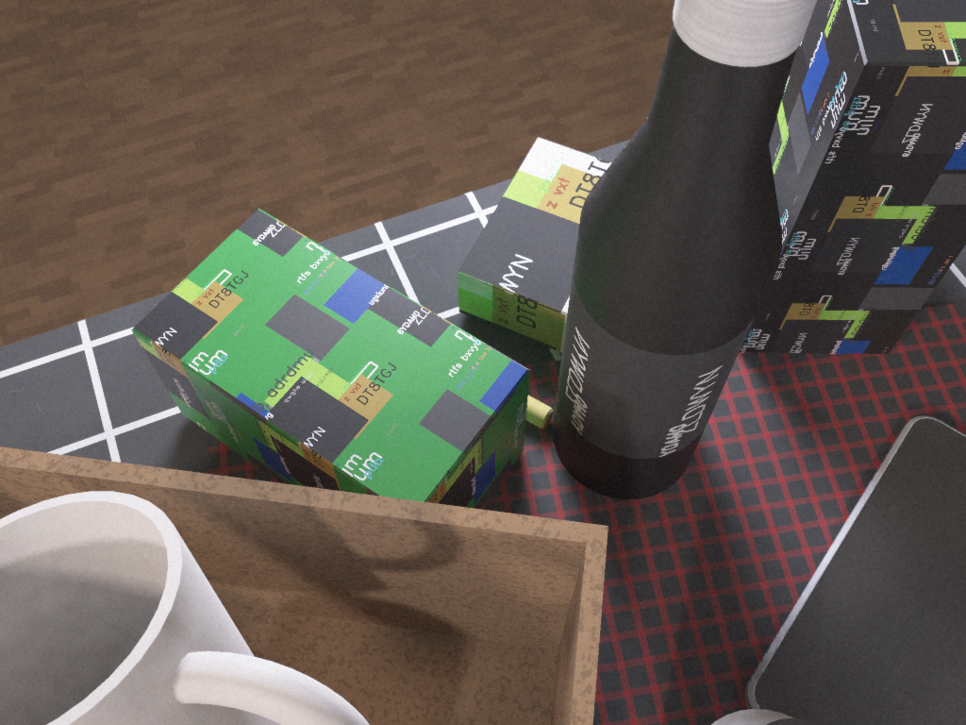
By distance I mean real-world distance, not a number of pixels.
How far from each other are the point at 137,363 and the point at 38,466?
0.540 ft

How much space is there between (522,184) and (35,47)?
1.768 m

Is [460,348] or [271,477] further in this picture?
[271,477]

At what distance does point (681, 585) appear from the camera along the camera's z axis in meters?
0.368

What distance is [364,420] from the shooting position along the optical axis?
0.328 meters

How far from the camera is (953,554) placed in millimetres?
365

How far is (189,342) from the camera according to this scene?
344 millimetres

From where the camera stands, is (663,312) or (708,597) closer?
(663,312)

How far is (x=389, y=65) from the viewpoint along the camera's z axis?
71.94 inches

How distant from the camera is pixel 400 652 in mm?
353

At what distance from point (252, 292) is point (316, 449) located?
72 millimetres

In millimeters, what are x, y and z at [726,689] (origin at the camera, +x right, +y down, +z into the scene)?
(90, 120, 348)

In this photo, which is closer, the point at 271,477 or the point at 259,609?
the point at 259,609

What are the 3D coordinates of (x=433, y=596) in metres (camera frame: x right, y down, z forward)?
(-0.016, 0.078, 0.315)

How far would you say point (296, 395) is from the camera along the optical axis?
0.333 metres

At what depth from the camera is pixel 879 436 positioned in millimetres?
400

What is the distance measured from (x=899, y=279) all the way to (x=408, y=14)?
1.697m
